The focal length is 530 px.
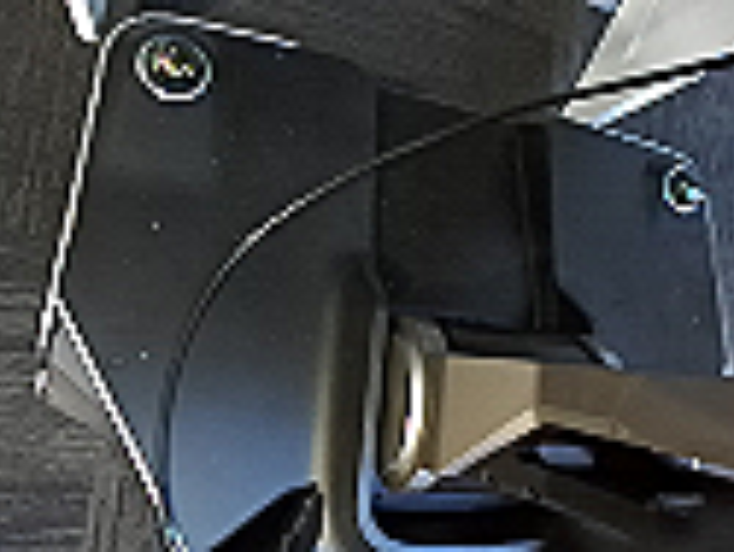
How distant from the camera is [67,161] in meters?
0.643

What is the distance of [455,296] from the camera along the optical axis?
0.493m

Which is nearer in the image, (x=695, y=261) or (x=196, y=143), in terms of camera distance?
(x=196, y=143)

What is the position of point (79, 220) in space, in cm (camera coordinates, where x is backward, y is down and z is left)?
(-37.7, -3.9, 20.1)

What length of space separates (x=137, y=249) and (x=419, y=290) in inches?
9.30

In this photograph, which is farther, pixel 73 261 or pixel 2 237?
pixel 2 237

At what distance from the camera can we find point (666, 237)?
0.573m

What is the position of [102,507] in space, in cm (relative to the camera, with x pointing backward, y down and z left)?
(-61.9, 27.3, 31.0)

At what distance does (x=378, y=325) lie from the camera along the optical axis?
38.8 centimetres

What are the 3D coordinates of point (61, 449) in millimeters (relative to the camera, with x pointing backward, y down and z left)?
(-613, 201, 352)

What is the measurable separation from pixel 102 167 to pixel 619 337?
48.4 cm

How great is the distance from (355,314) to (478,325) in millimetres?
95

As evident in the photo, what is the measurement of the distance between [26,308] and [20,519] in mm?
237

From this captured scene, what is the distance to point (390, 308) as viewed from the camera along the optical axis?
1.523ft

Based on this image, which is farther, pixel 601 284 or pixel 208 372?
pixel 601 284

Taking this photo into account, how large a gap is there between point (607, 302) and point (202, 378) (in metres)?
0.391

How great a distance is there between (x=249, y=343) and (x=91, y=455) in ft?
1.198

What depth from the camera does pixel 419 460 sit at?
33.2 centimetres

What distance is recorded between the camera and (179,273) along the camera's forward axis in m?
0.391

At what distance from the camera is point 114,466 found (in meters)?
0.629

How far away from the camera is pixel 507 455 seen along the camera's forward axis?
291 mm
